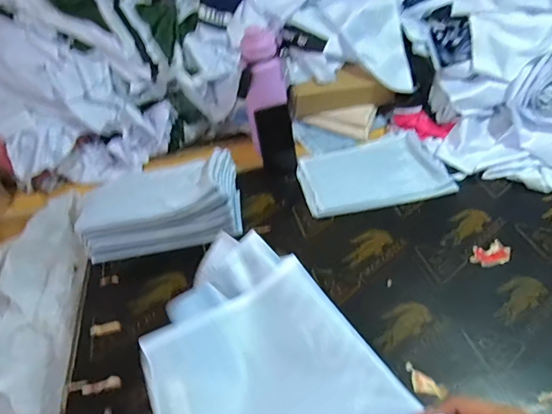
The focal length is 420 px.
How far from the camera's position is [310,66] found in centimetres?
94.9

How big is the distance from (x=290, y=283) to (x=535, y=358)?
0.38 m

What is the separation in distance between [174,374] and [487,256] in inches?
22.91

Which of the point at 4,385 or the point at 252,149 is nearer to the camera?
the point at 4,385

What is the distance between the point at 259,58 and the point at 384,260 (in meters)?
0.45

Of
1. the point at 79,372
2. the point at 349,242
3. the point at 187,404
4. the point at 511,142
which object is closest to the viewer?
the point at 187,404

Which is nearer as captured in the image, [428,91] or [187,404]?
[187,404]

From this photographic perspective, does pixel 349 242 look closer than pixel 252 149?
Yes

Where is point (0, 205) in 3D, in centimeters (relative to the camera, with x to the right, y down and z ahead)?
(-63.5, -0.4, 96.3)

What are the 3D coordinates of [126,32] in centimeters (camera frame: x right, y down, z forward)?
(-32.4, -38.0, 90.7)

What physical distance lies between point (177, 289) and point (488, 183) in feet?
2.22

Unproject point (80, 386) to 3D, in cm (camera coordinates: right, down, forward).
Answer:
(-30.2, 27.7, 64.6)

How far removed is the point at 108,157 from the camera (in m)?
1.01

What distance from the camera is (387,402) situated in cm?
49.4

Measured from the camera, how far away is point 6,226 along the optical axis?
3.179 feet

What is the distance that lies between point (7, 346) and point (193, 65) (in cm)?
68.6

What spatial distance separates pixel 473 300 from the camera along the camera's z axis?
69.4cm

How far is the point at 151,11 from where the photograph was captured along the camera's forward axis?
92.1 cm

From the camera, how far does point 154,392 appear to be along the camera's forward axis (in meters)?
0.45

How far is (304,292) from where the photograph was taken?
581 millimetres

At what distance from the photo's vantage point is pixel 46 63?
2.989 feet

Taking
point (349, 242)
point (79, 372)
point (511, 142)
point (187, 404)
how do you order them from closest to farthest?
point (187, 404)
point (79, 372)
point (349, 242)
point (511, 142)

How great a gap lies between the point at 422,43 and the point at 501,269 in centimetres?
53.0
